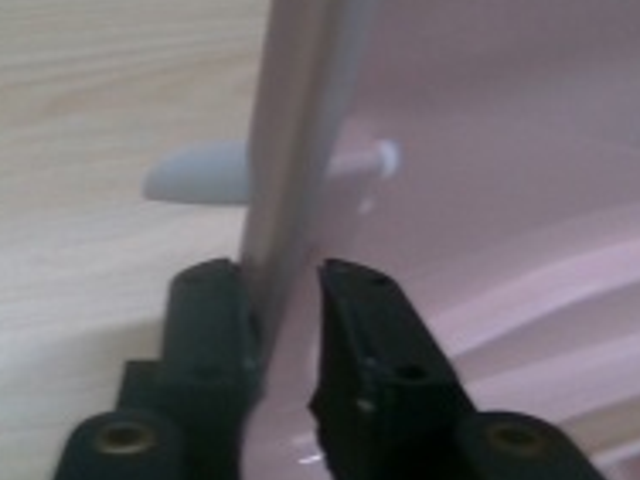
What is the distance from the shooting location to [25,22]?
0.29 meters

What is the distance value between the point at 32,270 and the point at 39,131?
5.7 centimetres

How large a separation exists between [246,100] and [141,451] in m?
0.27

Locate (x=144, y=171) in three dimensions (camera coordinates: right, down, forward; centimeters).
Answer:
(-7.2, -2.8, 29.5)

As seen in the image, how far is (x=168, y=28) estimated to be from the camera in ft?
1.04

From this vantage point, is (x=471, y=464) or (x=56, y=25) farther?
(x=56, y=25)

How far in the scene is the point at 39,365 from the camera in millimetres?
261

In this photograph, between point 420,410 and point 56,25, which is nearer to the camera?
point 420,410

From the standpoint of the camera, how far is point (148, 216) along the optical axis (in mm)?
292

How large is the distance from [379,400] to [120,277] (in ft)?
0.72

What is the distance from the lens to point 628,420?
330 millimetres

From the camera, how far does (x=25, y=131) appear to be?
11.08 inches

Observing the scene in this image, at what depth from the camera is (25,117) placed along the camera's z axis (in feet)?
0.93

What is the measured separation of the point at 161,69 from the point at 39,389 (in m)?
0.14

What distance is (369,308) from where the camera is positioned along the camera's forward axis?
0.10 m

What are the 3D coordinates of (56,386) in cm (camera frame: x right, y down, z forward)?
(-9.8, 5.4, 26.1)

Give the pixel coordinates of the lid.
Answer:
(590, 73)

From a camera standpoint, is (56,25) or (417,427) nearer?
(417,427)
